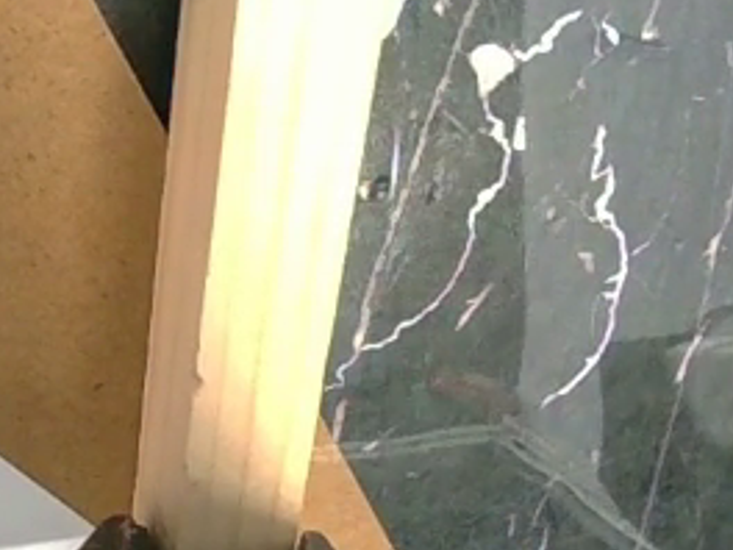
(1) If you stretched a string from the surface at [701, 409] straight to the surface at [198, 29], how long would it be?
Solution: 0.100 metres
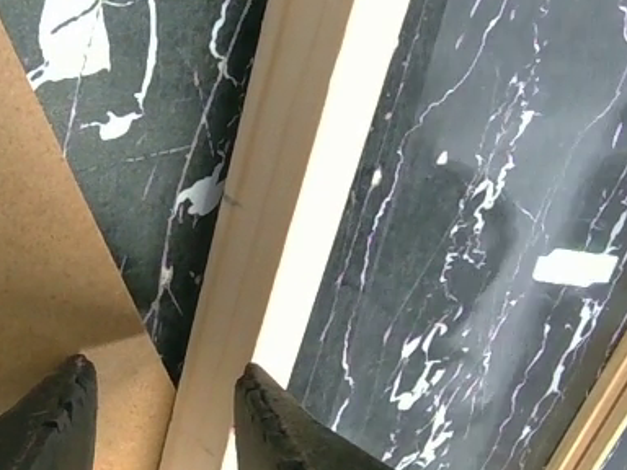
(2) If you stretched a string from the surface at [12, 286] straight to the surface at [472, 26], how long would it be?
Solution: 0.130 metres
